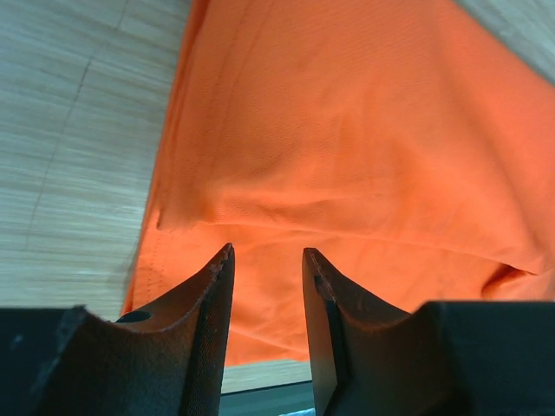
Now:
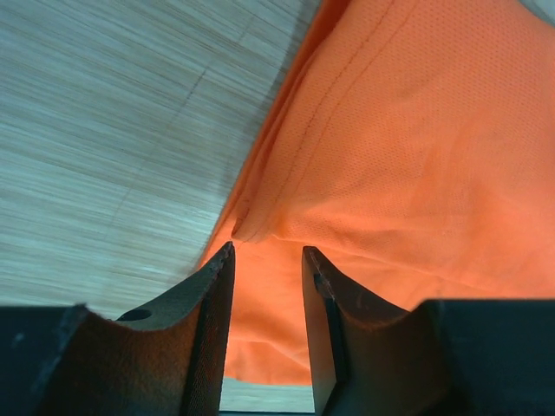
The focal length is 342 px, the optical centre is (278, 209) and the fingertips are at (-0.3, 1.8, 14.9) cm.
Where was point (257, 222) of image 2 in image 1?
[180, 210]
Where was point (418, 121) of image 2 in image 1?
[321, 91]
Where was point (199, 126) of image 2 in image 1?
[99, 120]
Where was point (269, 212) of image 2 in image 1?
[191, 199]
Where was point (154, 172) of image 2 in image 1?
[63, 173]
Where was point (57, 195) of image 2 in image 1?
out of view
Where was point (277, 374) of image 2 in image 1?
[244, 354]
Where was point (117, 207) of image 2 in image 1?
[31, 214]
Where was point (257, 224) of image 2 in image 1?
[181, 213]
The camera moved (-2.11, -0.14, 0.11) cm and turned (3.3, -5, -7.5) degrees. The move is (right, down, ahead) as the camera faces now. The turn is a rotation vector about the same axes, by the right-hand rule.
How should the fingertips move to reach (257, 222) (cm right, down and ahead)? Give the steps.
Match in image 1: (180, 210)
Lens distortion: small
Corrected for the turn = (180, 210) rotated by (-3.3, 5, 7.5) degrees = (211, 219)
Disparity in x = 211 - 257 = -46 px
Pixels from centre = 211 - 278 = -67 px
Depth = (focal length * move right - pixels from centre * move ahead) / disparity = (342 * (-2.11) - (-67) * 0.11) / (-46) = (-721.62 - (-7.37)) / (-46) = -714.25 / (-46) = 15.5 cm
Right of the camera = (x - centre x) * depth / focal length = (257 - 278) * 15.5 / 342 = -1.0 cm
Down from the camera = (y - centre y) * depth / focal length = (222 - 209) * 15.5 / 342 = 0.6 cm
From the fingertips = (right, down, depth) - fingertips = (-1.0, 0.6, 15.5) - (-0.3, 1.8, 14.9) = (-0.7, -1.2, 0.6) cm
Between the fingers? maybe
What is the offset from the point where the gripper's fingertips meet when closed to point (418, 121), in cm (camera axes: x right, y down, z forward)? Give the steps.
Match in image 1: (321, 91)
Lens distortion: small
Corrected for the turn = (321, 91) rotated by (-3.3, 5, 7.5) degrees = (364, 119)
Disparity in x = 364 - 418 = -54 px
Pixels from centre = 364 - 278 = 86 px
Depth = (focal length * move right - pixels from centre * move ahead) / disparity = (342 * (-2.11) - 86 * 0.11) / (-54) = (-721.62 - 9.46) / (-54) = -731.08 / (-54) = 13.5 cm
Right of the camera = (x - centre x) * depth / focal length = (418 - 278) * 13.5 / 342 = 5.5 cm
Down from the camera = (y - centre y) * depth / focal length = (121 - 209) * 13.5 / 342 = -3.5 cm
From the fingertips = (right, down, depth) - fingertips = (5.5, -3.5, 13.5) - (-0.3, 1.8, 14.9) = (5.8, -5.3, -1.4) cm
Between the fingers? no
